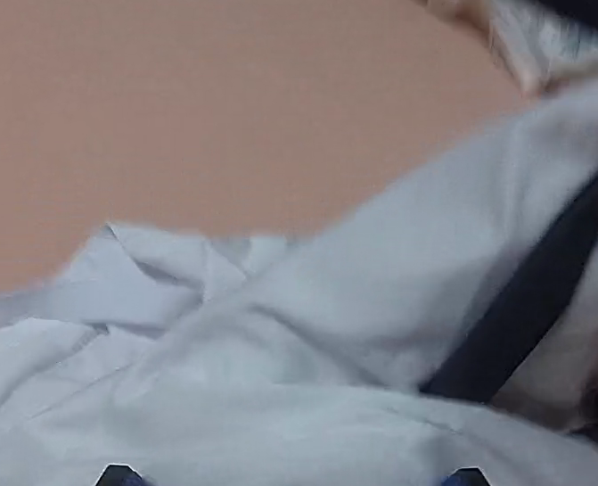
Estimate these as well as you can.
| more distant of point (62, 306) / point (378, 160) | point (378, 160) |
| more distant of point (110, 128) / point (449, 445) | point (110, 128) |
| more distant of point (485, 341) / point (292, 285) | point (292, 285) |
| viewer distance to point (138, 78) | 37.1 centimetres |
